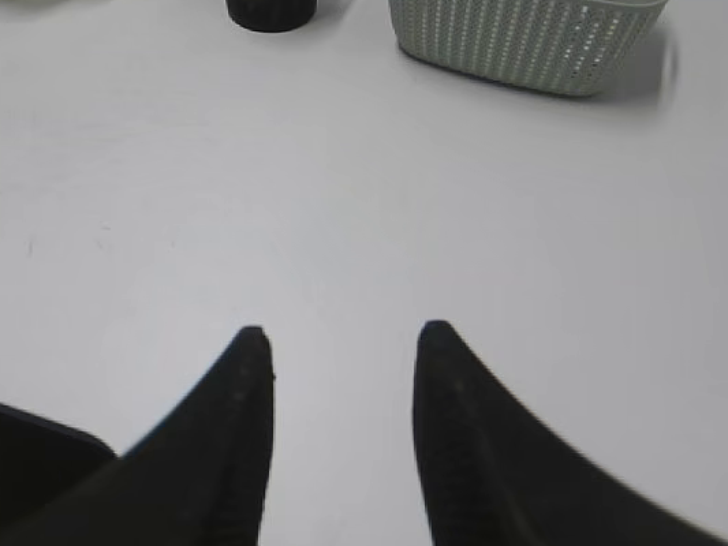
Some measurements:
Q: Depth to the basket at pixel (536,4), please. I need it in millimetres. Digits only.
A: 439
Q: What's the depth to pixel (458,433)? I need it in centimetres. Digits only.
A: 9.0
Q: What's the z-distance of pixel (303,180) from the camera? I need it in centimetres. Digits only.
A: 44.0
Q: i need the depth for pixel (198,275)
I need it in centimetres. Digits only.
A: 39.4
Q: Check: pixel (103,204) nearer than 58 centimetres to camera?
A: yes
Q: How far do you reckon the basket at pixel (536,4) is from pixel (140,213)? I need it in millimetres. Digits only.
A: 291
